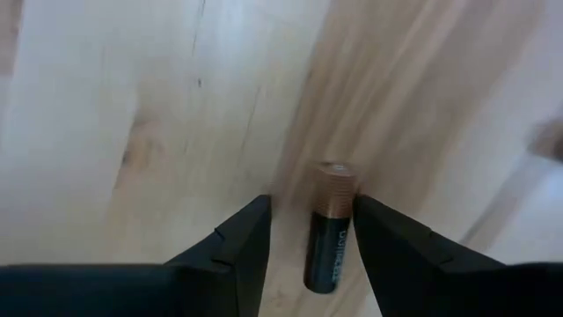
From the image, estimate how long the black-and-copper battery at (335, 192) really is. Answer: 5.2 centimetres
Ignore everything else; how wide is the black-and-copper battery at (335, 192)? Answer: 1.4 centimetres
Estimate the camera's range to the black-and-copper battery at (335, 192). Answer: 10.4 centimetres
